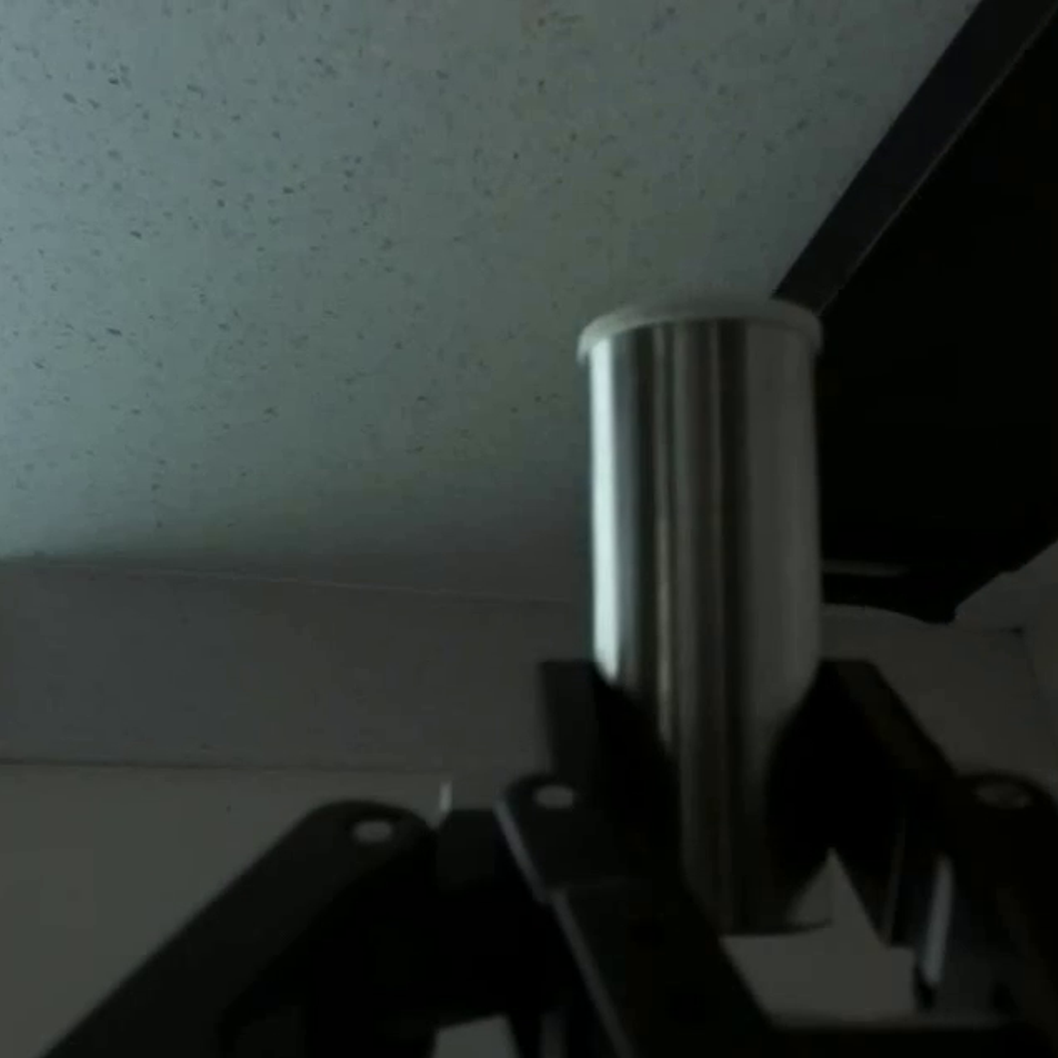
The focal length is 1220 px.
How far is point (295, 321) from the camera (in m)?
0.480
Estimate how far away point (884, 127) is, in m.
0.415
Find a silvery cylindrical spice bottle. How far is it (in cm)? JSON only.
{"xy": [707, 496], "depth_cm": 15.2}
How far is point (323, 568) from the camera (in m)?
0.652
